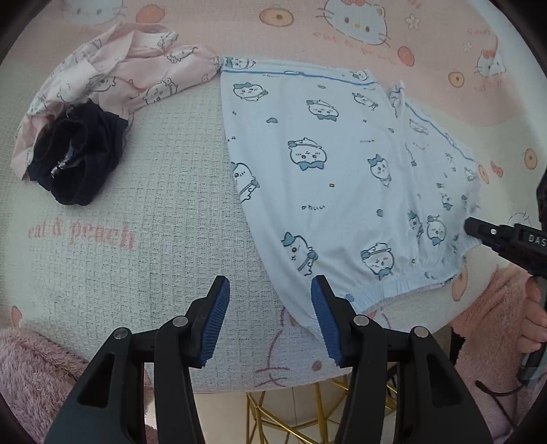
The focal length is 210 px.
Is the spot at [285, 99] more remote from the camera than the spot at [186, 208]? Yes or no?
yes
What's the depth to the spot at [393, 310], in centimeters? Just the number.
19.0
distance camera the spot at [419, 87]
I need it in centimeters. Just the number.
32.8
